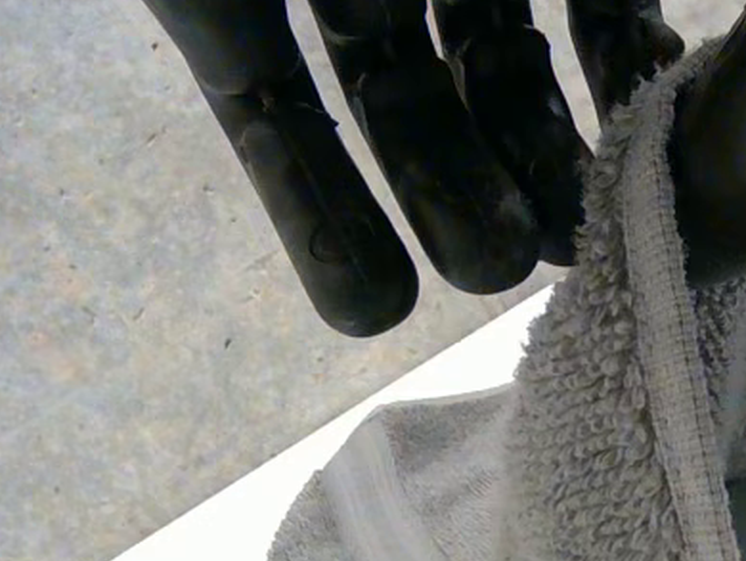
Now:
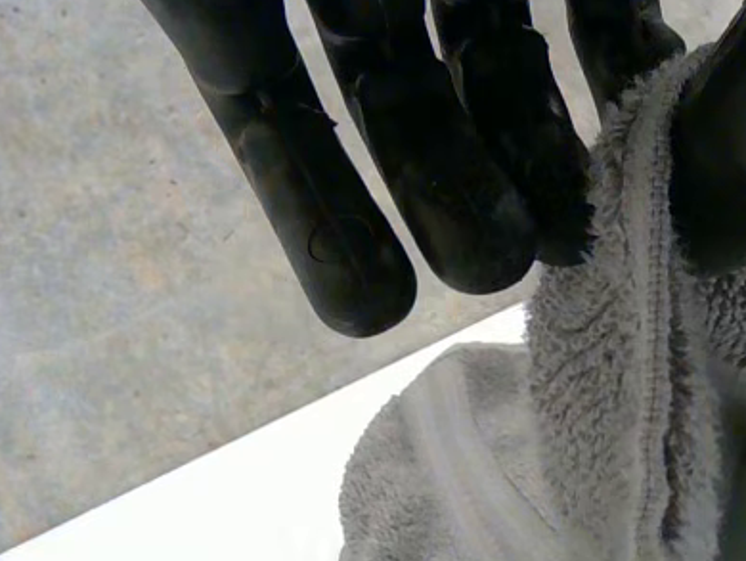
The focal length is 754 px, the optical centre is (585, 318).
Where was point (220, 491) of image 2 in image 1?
out of view
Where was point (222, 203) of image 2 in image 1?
[128, 283]
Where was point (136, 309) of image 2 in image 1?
[47, 402]
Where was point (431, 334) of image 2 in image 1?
[363, 389]
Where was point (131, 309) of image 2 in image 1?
[40, 402]
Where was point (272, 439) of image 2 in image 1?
[206, 519]
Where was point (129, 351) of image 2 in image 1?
[43, 446]
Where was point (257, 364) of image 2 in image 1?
[184, 443]
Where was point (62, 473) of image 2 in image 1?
out of view
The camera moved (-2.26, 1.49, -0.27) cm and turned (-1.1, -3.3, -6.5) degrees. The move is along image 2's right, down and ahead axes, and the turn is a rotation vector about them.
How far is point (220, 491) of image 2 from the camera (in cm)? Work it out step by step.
In image 1: out of view, so can't triangulate
Depth by eye ≈ 50.3 cm
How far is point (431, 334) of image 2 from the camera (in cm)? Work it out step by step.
In image 1: (363, 389)
Lens distortion: small
Corrected for the turn = (363, 389) rotated by (1.1, 3.3, 6.5) degrees = (404, 351)
Shift in x = 404 − 431 = -27 px
Pixels from centre = 404 − 585 = -181 px
Depth = (focal length × move right − pixels from centre × move ahead) ÷ shift = (754 × (-2.26) − (-181) × (-0.27)) ÷ (-27) = (-1704.04 − 48.87) ÷ (-27) = -1752.91 ÷ (-27) = 64.9 cm
